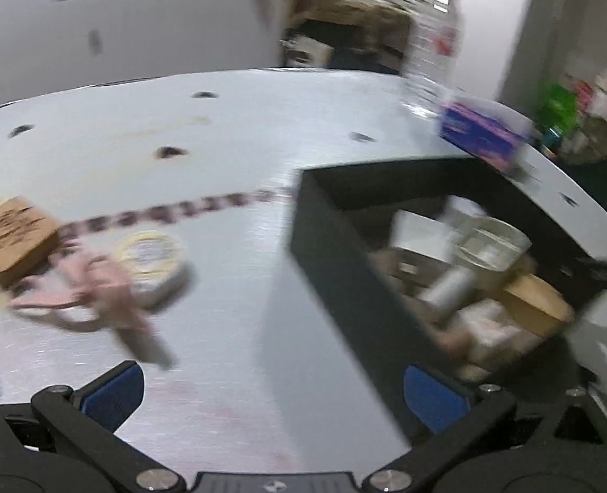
Query: Give me the direct distance from the round white tin @ <152, 258> to the brown wooden block @ <10, 238>.
Result: around 11.7 cm
Query: Looking at this photo, is the spot at pixel <108, 199> or the brown wooden block @ <10, 238> farther from where the picture was taken?
Result: the spot at pixel <108, 199>
Query: need distance the black box @ <328, 266> to the table @ <221, 162>
Result: around 19.2 cm
Query: Tell me the distance from the viewpoint to the table @ <221, 162>.
Result: around 38.3 cm
Query: Can you tell how far the round white tin @ <152, 258> is from the camera?
Result: around 25.0 cm
Query: The black box @ <328, 266> vs the spot at pixel <118, 404>: is the first one farther from the camera? Yes or no?
Result: yes
Query: I want to know how far the spot at pixel <302, 207> is from the camera.
Result: around 26.3 cm
